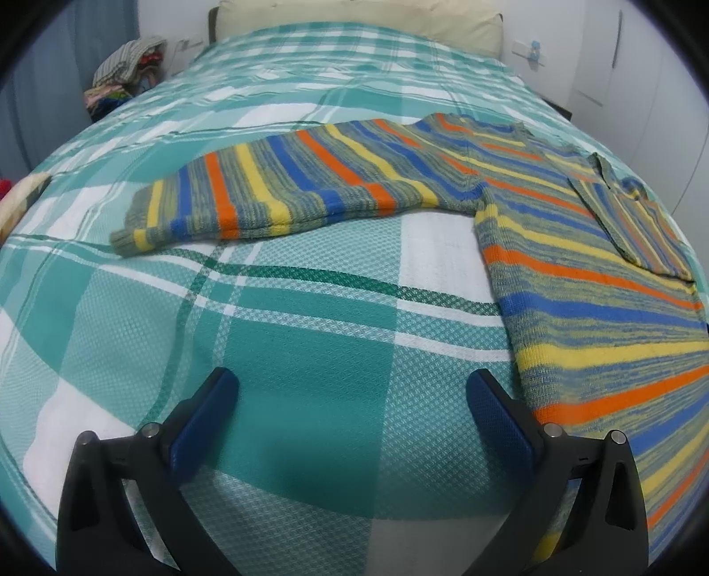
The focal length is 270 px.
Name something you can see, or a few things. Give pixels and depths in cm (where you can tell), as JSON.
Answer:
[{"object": "small striped sweater", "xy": [576, 247], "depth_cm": 13.2}, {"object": "checked bed cover", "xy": [309, 336], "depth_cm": 9.8}, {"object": "cream headboard", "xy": [354, 17]}]

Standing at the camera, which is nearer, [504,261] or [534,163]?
[504,261]

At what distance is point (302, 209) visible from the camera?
0.440 feet

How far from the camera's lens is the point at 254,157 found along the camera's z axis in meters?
0.174

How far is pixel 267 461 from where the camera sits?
74mm

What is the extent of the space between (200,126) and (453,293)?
1.017 ft

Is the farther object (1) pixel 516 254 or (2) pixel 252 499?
(1) pixel 516 254

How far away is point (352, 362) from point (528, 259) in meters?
0.108

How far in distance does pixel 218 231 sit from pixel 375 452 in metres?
0.126

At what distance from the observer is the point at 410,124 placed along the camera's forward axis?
23.2 cm

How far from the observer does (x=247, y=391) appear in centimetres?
8.7

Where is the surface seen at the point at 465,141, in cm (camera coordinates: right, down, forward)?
(10.6, -13.9, 20.7)

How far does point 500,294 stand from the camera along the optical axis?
11.3 cm

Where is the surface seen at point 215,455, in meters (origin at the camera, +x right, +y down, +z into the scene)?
(-0.047, 0.057, 0.073)

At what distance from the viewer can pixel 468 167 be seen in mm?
172

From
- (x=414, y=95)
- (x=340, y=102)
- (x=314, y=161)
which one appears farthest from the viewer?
(x=414, y=95)

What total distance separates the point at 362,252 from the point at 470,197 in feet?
0.274

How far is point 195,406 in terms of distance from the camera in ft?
0.225
